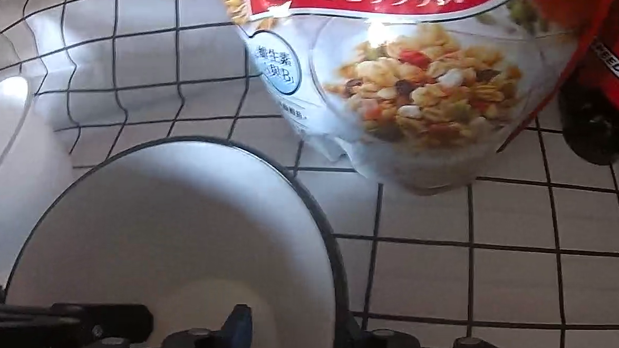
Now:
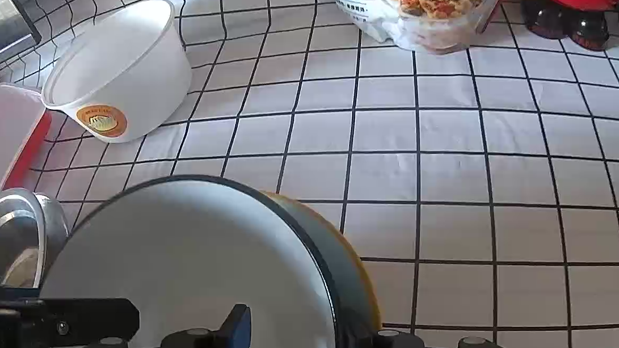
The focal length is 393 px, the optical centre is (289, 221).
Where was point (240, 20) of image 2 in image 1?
[140, 100]
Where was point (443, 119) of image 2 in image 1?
hidden
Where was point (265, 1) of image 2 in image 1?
[173, 73]
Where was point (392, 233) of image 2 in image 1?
out of view
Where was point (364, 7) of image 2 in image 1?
[301, 112]
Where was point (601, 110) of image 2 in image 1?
out of view
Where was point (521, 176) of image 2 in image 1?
out of view
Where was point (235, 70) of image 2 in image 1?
hidden
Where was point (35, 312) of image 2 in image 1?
on the gripper
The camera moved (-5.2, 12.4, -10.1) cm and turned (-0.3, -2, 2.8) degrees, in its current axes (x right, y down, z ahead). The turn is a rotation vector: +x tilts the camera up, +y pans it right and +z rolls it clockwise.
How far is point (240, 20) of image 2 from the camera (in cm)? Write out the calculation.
In image 1: (140, 100)
Lens distortion: too large to triangulate
Depth by eye: about 36.7 cm
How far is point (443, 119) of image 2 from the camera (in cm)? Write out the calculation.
In image 1: hidden, so can't triangulate
Depth by eye: about 26.4 cm
